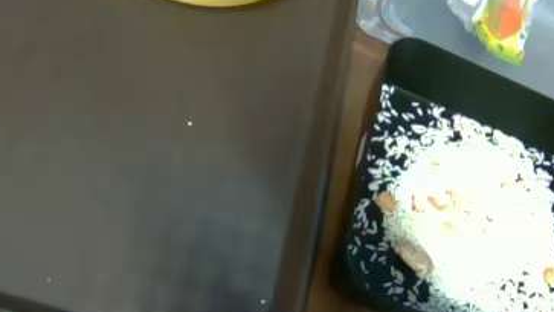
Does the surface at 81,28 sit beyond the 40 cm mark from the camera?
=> No
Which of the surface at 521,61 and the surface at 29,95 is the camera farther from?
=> The surface at 521,61
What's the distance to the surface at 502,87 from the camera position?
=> 36.5 cm
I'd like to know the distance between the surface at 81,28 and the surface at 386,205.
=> 22.7 cm
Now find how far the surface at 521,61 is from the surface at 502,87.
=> 4.2 cm
